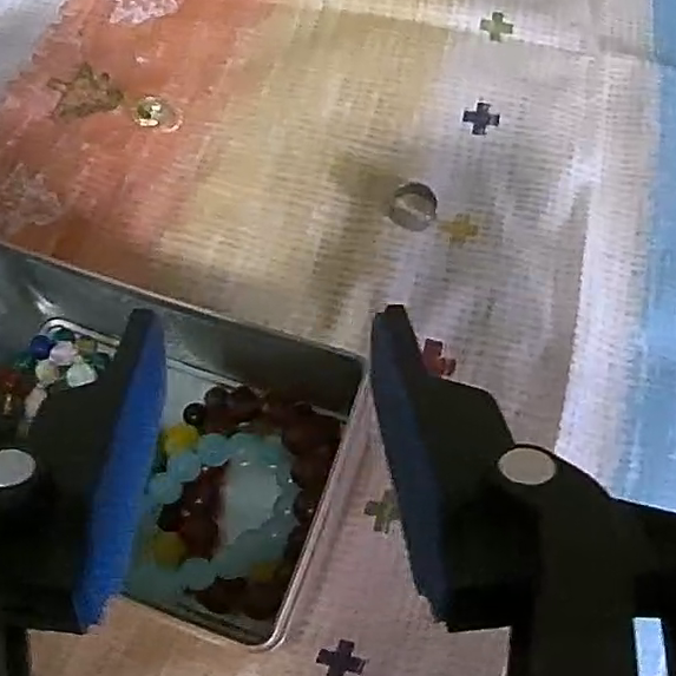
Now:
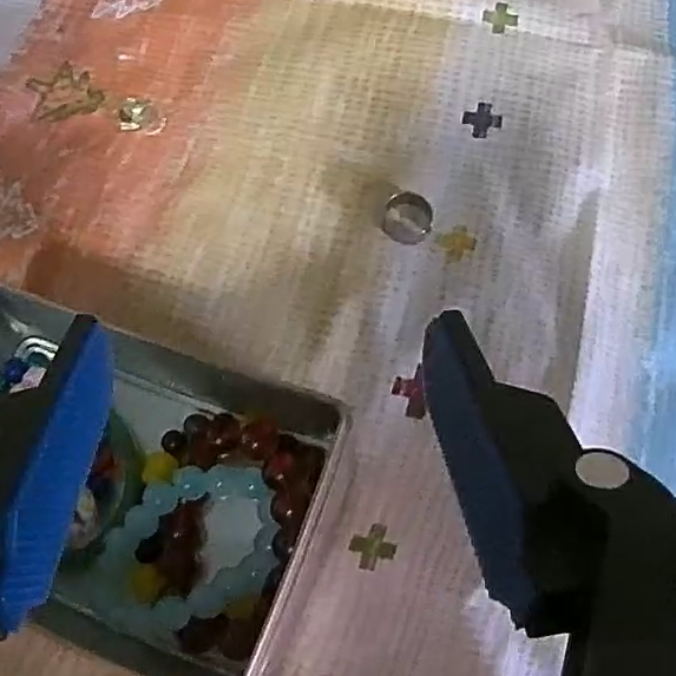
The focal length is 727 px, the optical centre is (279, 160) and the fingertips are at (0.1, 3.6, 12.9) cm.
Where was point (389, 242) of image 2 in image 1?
[397, 229]
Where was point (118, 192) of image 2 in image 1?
[138, 184]
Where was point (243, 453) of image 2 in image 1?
[262, 422]
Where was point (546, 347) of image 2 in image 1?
[544, 327]
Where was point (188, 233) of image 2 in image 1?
[206, 221]
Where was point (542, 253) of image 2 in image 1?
[539, 240]
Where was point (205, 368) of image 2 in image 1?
[225, 344]
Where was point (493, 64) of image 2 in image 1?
[491, 69]
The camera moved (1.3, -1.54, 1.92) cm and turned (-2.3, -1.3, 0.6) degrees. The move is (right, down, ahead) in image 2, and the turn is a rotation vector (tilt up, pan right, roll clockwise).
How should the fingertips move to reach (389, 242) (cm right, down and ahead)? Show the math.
In image 1: (397, 229)
Lens distortion: small
Without the rotation = (397, 229) rotated by (2.3, 1.3, -0.6) degrees = (414, 199)
Parallax in y = 199 - 242 = -43 px
Pixels from centre = 199 - 160 = 39 px
Depth = (focal length · move down - pixels from centre · move ahead) / parallax = (727 · (-1.54) - 39 · 1.92) / (-43) = (-1119.58 - 74.88) / (-43) = -1194.46 / (-43) = 27.8 cm
Right of the camera = (x - centre x) · depth / focal length = (389 - 279) · 27.8 / 727 = 4.2 cm
Down from the camera = (y - centre y) · depth / focal length = (242 - 160) · 27.8 / 727 = 3.1 cm
From the fingertips = (right, down, depth) - fingertips = (4.2, 3.1, 27.8) - (0.1, 3.6, 12.9) = (4.1, -0.5, 14.9) cm
Between the fingers? no
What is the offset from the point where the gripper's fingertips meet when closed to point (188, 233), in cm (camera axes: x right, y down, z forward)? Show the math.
In image 1: (206, 221)
Lens distortion: small
Without the rotation = (206, 221) rotated by (2.3, 1.3, -0.6) degrees = (223, 192)
Parallax in y = 192 - 233 = -41 px
Pixels from centre = 192 - 160 = 32 px
Depth = (focal length · move down - pixels from centre · move ahead) / parallax = (727 · (-1.54) - 32 · 1.92) / (-41) = (-1119.58 - 61.44) / (-41) = -1181.02 / (-41) = 28.8 cm
Right of the camera = (x - centre x) · depth / focal length = (188 - 279) · 28.8 / 727 = -3.6 cm
Down from the camera = (y - centre y) · depth / focal length = (233 - 160) · 28.8 / 727 = 2.9 cm
From the fingertips = (right, down, depth) - fingertips = (-3.6, 2.9, 28.8) - (0.1, 3.6, 12.9) = (-3.7, -0.7, 15.9) cm
Between the fingers? no
